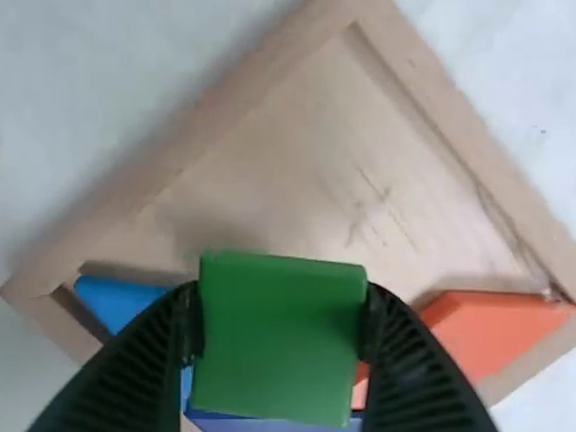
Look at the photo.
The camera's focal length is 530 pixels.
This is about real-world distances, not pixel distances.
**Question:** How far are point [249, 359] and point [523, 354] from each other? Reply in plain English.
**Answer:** 3.0 inches

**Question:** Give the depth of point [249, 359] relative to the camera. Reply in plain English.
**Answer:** Depth: 4.8 inches.

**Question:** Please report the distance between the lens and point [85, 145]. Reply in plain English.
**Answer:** It's roughly 5.1 inches from the lens.

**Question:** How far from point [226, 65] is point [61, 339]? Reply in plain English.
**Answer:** Estimated: 3.1 inches.

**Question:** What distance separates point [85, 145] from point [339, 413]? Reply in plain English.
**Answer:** About 3.5 inches.

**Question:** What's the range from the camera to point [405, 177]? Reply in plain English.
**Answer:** Estimated at 5.3 inches.

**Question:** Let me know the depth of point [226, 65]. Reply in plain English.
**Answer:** Estimated at 5.0 inches.

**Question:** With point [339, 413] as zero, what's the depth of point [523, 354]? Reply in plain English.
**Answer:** Roughly 0.9 inches farther from the camera.

